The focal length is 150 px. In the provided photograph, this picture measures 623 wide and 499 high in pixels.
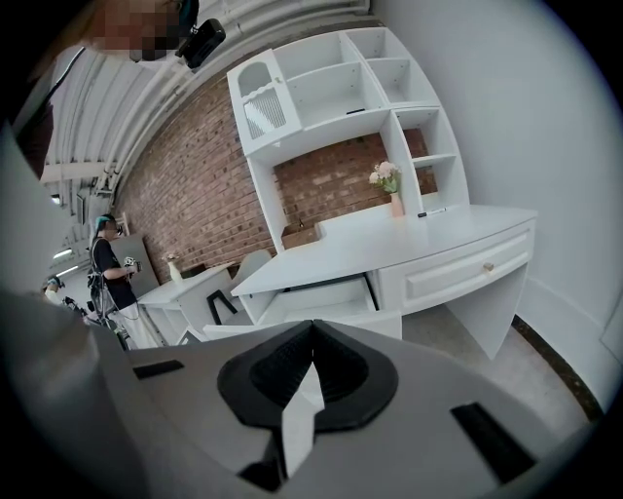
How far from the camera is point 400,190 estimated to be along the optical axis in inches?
27.31

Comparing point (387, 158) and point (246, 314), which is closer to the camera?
point (387, 158)

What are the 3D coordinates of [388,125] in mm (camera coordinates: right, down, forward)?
(366, -594, 549)

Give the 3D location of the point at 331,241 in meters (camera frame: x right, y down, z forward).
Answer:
(0.078, -0.027, 0.643)

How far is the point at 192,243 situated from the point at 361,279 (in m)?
1.526

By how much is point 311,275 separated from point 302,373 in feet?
0.853

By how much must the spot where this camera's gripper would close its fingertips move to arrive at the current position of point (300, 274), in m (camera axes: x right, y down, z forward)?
(-0.028, 0.016, 0.268)

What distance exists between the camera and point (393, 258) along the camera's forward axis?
0.988 feet

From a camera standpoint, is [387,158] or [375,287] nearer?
[375,287]

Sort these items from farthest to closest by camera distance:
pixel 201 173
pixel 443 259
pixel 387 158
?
pixel 201 173, pixel 387 158, pixel 443 259

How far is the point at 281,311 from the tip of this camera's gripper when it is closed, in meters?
0.486

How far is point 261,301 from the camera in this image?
0.481 meters

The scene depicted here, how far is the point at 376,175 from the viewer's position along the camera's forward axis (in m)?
0.683

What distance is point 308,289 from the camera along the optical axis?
53.1 cm

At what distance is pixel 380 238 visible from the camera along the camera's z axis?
0.475 metres

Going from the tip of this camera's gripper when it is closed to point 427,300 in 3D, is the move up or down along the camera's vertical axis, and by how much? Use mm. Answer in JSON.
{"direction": "down", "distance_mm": 80}

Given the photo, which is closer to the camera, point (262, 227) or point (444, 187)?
point (444, 187)

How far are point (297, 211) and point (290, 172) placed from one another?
0.864 ft

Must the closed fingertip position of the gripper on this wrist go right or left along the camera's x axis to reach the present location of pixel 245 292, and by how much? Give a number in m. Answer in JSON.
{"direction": "left", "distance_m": 0.181}

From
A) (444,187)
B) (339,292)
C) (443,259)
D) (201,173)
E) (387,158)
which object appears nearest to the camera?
(443,259)

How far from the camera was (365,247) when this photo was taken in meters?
0.433

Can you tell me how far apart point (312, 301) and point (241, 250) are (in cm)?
83.3

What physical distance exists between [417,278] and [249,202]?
3.513ft

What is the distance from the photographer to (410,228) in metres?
0.472

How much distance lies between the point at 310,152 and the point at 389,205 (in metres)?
0.594

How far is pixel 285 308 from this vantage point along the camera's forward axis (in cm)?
55.8

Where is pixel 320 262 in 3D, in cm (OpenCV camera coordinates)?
(2.0, 4.3, 41.6)
